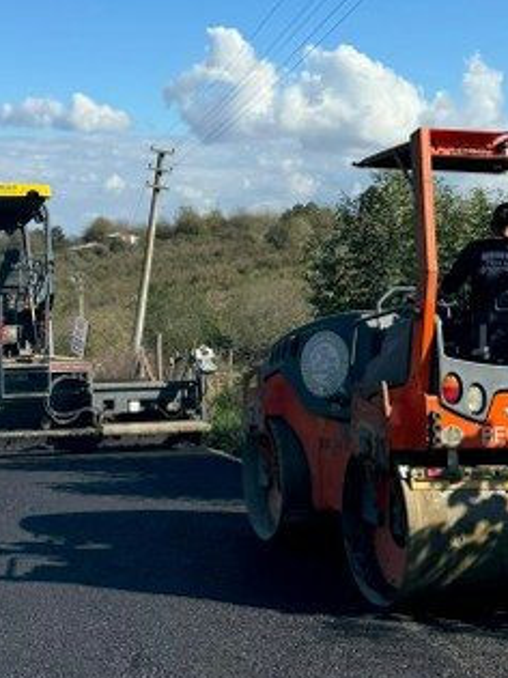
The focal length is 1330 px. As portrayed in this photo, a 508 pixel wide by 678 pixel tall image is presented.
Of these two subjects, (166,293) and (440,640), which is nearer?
(440,640)

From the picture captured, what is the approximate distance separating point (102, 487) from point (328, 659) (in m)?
5.58

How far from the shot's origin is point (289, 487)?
25.1ft

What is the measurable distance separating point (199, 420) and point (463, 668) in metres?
8.57

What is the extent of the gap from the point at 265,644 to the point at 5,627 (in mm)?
1299

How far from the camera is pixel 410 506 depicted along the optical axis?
19.4 feet

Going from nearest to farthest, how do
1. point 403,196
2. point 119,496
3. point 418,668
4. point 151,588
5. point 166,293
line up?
point 418,668 < point 151,588 < point 119,496 < point 403,196 < point 166,293

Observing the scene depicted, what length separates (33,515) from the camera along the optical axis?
970 centimetres

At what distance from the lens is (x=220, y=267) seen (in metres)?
48.0

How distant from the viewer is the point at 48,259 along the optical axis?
14.4 metres

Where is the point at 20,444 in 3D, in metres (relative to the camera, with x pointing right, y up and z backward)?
(-2.43, -1.10, -13.78)

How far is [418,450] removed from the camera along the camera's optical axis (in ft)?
20.3

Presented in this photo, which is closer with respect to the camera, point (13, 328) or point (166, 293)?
point (13, 328)

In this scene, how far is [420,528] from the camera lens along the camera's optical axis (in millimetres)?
5894

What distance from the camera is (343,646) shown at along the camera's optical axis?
19.6 feet

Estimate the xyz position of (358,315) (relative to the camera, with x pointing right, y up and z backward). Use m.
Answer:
(0.59, 0.14, -7.62)

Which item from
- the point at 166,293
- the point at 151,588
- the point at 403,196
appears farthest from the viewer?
the point at 166,293

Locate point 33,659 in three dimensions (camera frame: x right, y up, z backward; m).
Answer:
(-0.97, -1.41, -5.87)

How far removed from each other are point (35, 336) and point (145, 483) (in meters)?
3.64

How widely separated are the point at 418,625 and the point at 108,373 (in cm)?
1129

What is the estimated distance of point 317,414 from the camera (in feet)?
24.5

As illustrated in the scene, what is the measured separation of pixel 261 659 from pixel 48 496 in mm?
5113
